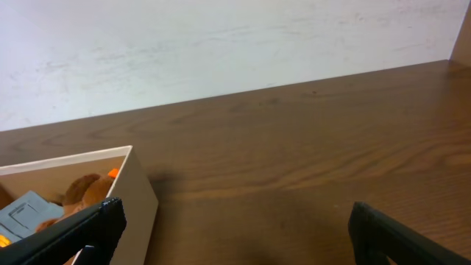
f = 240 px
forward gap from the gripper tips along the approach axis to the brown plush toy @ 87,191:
12 cm
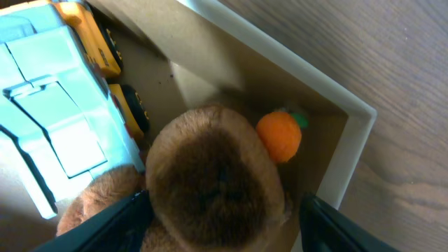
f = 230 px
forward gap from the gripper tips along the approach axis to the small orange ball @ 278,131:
2 cm
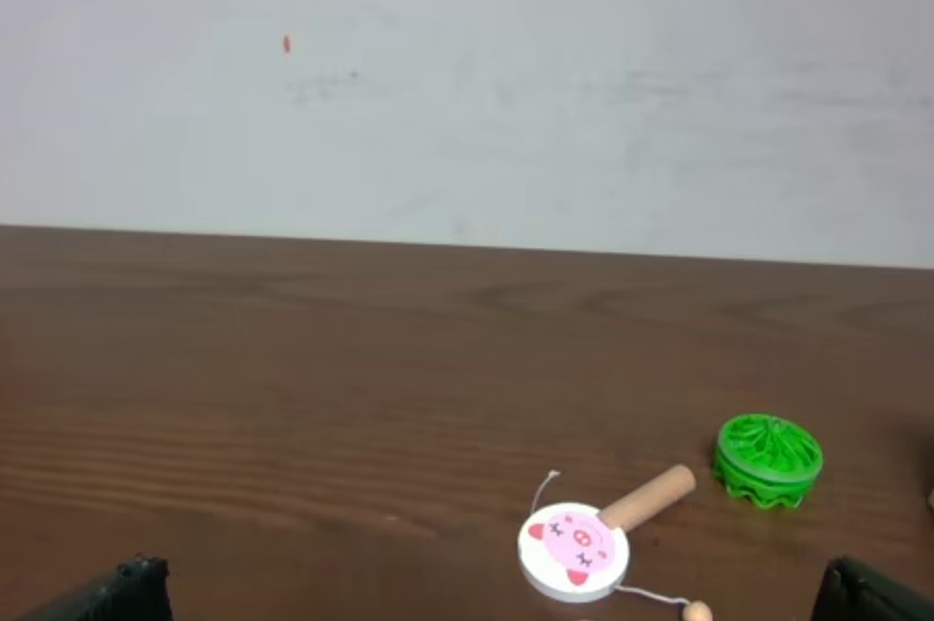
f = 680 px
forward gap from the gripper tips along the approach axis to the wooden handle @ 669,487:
20 cm
